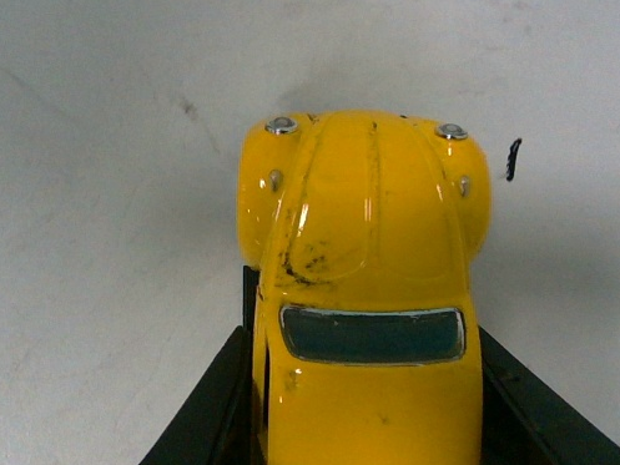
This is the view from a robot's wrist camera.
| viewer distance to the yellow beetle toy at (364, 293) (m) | 0.079 |
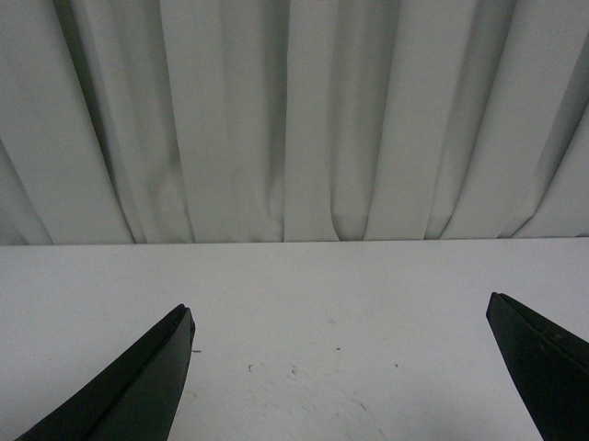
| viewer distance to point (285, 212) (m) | 0.549 |
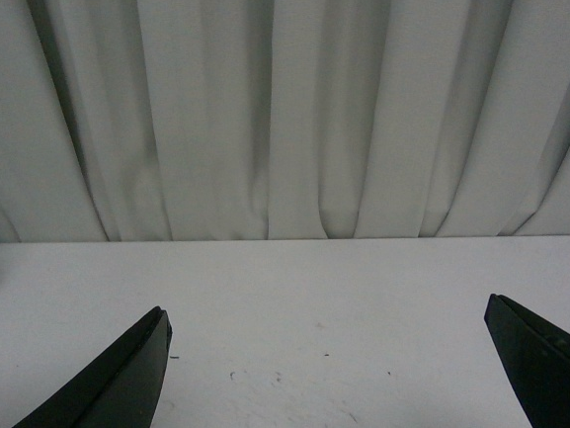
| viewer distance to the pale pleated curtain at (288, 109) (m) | 0.454 |
